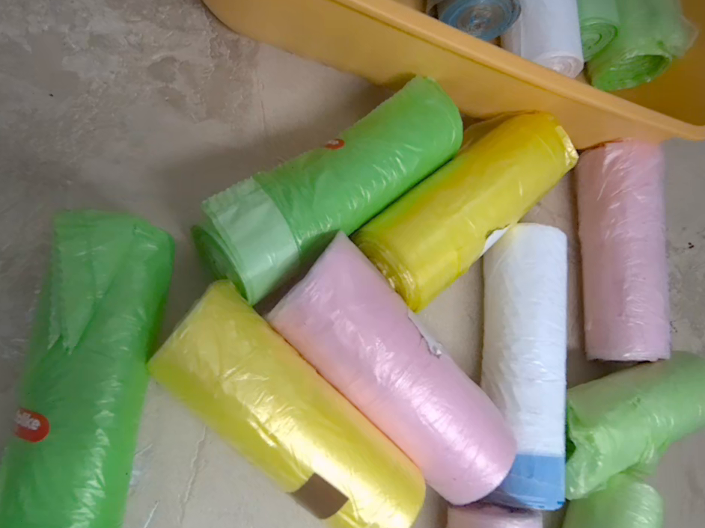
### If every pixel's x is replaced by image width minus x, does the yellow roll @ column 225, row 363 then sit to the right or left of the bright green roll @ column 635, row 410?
right

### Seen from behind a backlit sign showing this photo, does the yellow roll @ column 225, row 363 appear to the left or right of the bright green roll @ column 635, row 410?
right

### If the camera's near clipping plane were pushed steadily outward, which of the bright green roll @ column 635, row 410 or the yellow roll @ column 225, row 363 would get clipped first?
the yellow roll

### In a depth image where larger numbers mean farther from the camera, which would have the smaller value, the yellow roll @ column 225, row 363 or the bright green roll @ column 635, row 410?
the yellow roll

